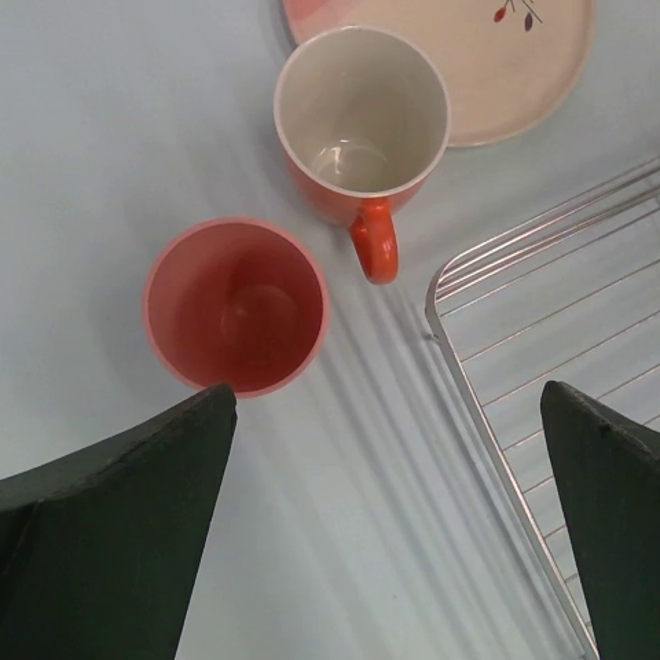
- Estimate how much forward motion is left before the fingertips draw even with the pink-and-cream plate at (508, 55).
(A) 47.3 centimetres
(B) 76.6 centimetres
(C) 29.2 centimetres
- C
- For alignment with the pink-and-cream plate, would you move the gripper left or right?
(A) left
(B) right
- B
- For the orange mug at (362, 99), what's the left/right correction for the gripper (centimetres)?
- Left: 1.4 centimetres
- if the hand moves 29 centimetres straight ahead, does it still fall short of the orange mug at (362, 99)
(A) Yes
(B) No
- B
